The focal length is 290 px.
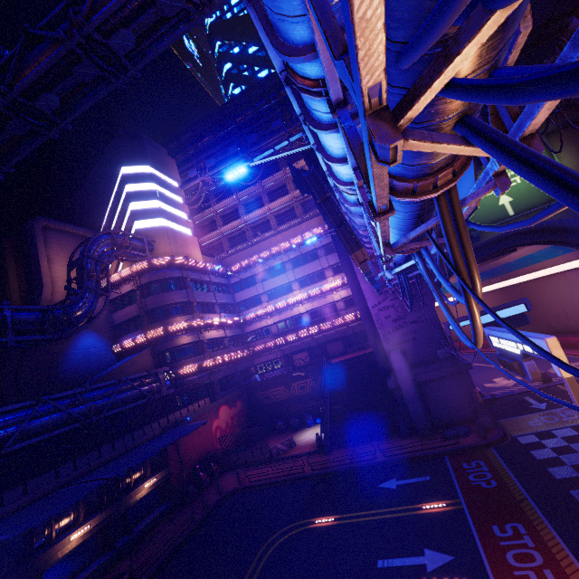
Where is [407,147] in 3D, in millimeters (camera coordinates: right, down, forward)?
(1110, -1340, 2723)

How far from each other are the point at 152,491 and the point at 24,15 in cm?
7118

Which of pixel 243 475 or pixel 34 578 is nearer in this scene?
pixel 34 578

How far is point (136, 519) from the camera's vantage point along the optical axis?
2017 cm

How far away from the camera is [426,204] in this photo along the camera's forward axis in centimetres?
564

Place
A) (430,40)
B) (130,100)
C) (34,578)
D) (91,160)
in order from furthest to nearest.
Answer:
(130,100), (91,160), (34,578), (430,40)

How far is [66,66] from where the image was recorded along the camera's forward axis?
1323 cm

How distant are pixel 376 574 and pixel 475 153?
586 inches

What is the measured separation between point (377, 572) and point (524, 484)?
792 centimetres

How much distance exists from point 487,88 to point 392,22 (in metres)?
1.02

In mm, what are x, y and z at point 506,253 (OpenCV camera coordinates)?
(19530, -3221, 26094)

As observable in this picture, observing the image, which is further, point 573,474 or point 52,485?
point 52,485

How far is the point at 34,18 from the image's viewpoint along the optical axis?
1842 inches

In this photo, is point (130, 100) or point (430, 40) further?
point (130, 100)

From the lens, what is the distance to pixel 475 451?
17.2 metres

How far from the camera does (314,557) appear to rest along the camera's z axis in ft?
42.9

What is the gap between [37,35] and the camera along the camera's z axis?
13016 millimetres

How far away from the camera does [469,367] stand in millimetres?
20891

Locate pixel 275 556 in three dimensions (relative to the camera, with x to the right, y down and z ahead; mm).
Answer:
(-676, 12885, 13953)

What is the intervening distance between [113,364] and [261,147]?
3704 cm

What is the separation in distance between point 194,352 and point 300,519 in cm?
2041

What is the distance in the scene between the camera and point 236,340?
4075cm

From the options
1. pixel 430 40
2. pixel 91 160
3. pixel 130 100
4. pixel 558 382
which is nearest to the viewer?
pixel 430 40
